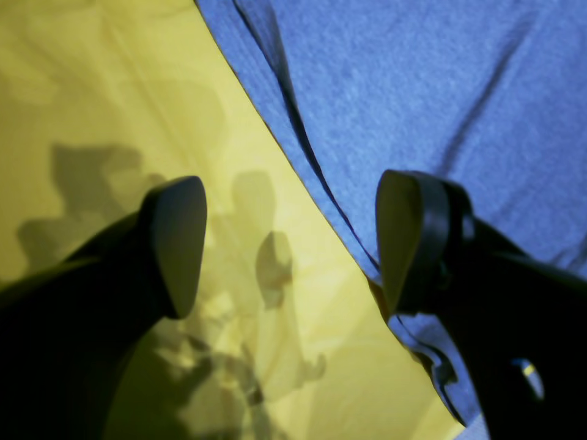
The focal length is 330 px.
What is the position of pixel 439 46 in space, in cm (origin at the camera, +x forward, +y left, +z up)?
(24.2, -10.7, 12.7)

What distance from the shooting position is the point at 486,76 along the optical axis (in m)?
0.26

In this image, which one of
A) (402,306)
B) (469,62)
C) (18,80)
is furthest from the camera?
(469,62)

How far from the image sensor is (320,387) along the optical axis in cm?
21.0

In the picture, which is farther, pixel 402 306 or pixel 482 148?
pixel 482 148

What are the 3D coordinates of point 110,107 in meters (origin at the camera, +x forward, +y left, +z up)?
(0.175, 0.095, 0.058)

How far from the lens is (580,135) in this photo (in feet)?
0.94

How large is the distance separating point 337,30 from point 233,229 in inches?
5.72

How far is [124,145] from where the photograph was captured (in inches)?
6.95

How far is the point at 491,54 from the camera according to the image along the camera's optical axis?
0.846ft

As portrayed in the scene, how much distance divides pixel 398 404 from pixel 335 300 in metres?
0.09

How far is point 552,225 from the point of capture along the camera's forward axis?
0.899ft

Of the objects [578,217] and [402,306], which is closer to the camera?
[402,306]

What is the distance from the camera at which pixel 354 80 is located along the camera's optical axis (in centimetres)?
22.0

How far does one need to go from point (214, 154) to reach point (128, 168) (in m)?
0.05

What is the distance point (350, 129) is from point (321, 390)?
17.0 cm

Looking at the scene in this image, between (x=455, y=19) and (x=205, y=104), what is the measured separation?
19.9 cm

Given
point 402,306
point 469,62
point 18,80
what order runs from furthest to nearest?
1. point 469,62
2. point 18,80
3. point 402,306

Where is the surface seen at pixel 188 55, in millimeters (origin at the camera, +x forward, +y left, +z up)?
(187, 59, 92)

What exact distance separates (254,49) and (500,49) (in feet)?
0.66

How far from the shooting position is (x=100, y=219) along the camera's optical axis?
0.566 ft

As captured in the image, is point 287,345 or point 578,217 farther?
point 578,217

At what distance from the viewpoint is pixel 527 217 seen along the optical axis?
0.27 m
